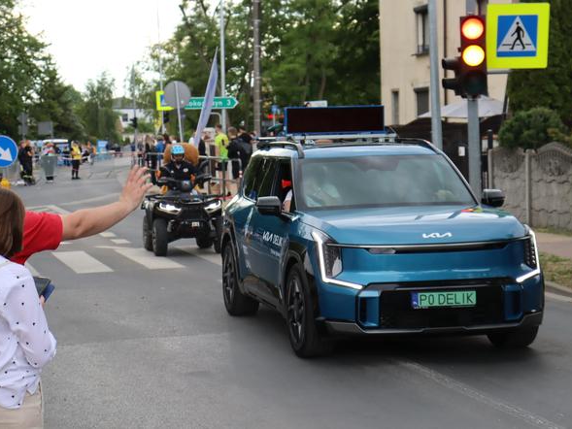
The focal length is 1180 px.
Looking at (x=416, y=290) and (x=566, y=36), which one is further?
(x=566, y=36)

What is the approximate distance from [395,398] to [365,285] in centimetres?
107

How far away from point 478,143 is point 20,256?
10.2m

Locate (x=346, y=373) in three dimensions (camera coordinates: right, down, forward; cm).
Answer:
(43, 112, 830)

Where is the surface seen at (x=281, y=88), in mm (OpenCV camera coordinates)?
(-279, -7238, 67625)

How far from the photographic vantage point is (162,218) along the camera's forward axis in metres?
17.8

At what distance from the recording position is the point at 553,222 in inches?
797

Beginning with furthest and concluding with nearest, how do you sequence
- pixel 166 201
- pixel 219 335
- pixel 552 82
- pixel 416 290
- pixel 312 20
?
pixel 312 20
pixel 552 82
pixel 166 201
pixel 219 335
pixel 416 290

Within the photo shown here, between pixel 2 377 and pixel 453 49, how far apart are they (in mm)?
36025

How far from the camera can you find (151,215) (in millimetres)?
18016

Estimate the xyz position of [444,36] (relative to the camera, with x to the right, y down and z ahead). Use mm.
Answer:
(5359, -6033, 39779)

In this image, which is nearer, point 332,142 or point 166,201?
point 332,142

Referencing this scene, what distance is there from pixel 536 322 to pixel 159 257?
987 centimetres

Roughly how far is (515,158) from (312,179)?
41.9ft

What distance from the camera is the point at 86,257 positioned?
18.1 meters

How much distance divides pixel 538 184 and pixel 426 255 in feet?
42.5

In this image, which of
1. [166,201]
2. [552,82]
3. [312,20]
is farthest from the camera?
[312,20]

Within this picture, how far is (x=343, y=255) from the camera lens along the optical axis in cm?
843

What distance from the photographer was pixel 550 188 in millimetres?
20264

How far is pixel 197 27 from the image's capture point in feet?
247

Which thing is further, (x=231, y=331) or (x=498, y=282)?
(x=231, y=331)

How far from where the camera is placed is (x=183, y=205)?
17.8 m

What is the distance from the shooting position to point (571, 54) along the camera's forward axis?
94.9 feet
